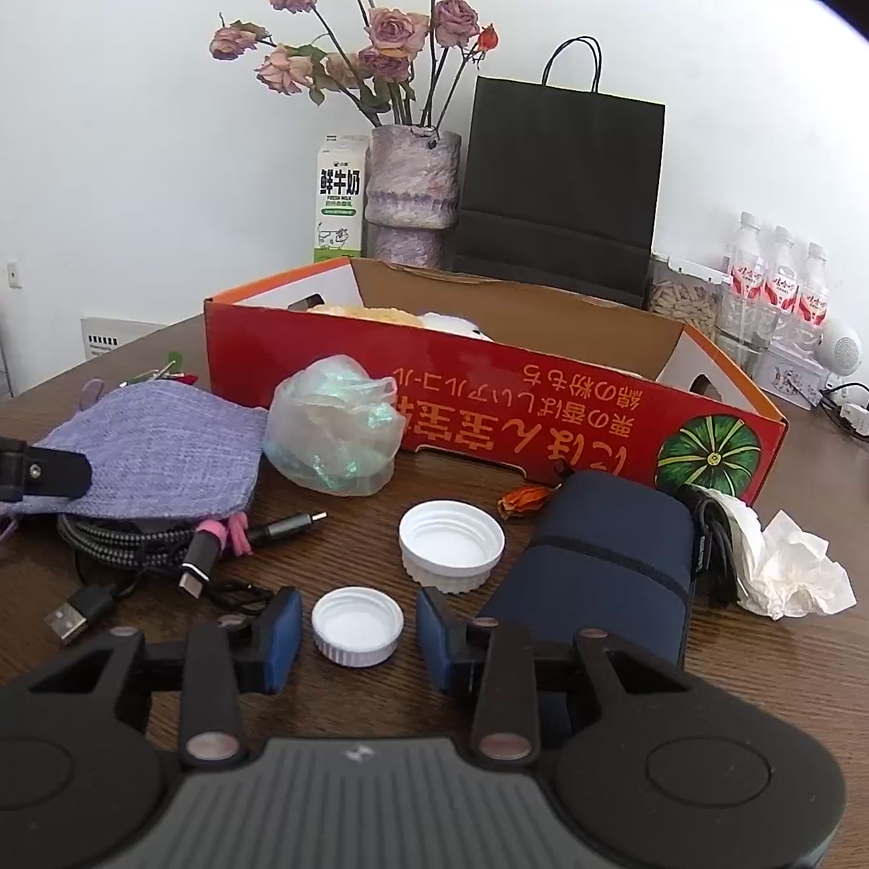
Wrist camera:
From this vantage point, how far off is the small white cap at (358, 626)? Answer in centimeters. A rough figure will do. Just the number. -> 16
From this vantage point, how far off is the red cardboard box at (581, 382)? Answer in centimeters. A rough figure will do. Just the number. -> 21
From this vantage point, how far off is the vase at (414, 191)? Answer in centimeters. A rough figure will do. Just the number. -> 58
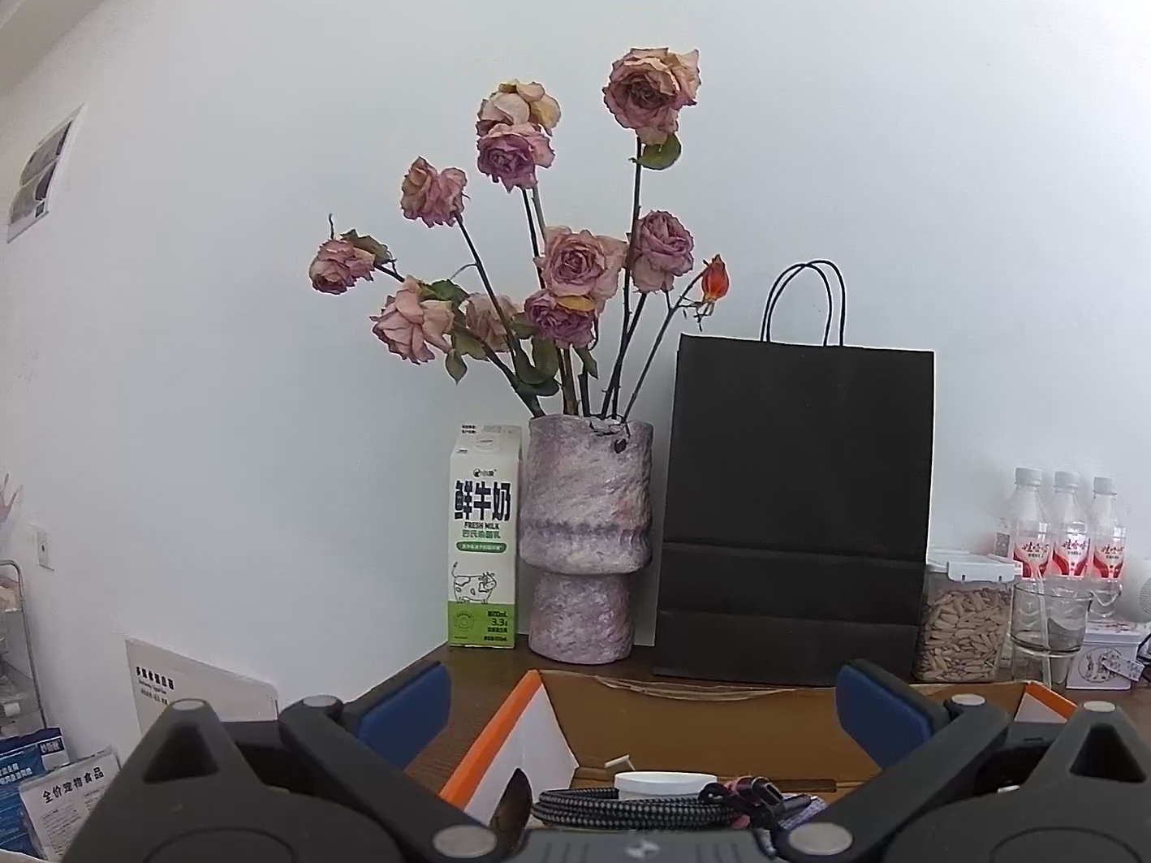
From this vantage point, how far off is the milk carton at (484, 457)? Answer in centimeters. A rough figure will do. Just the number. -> 61
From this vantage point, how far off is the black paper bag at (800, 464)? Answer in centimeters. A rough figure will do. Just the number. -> 56
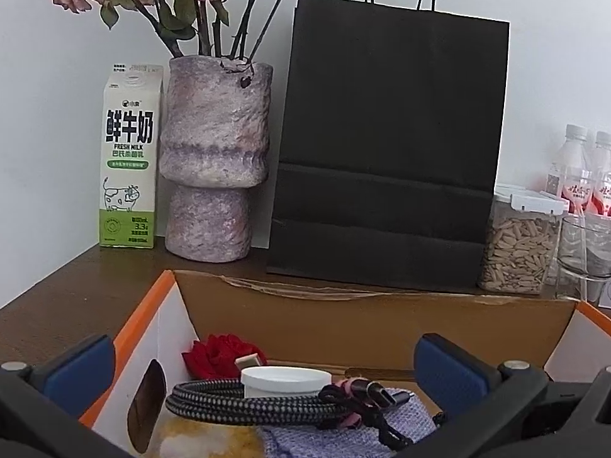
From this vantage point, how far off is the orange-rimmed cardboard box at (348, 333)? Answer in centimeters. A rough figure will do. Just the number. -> 33
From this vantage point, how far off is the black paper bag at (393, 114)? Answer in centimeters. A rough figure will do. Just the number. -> 51
